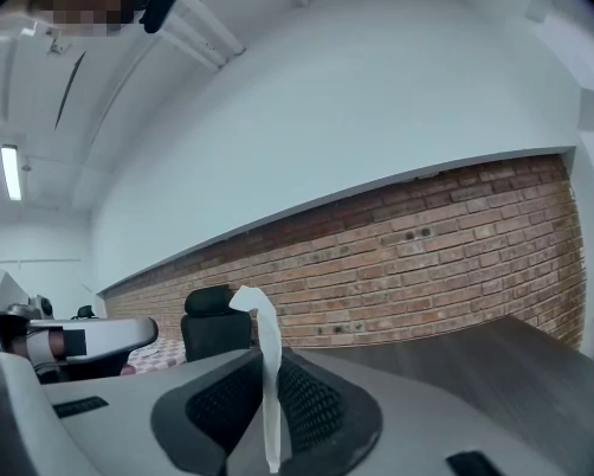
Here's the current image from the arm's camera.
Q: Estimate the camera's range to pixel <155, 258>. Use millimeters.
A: 1043
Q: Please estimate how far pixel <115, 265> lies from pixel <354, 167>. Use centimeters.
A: 239.0
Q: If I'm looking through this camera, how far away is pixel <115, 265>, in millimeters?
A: 1376
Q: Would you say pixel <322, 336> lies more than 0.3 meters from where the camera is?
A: Yep.
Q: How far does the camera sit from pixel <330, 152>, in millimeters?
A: 694
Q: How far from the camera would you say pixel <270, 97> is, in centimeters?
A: 82.1
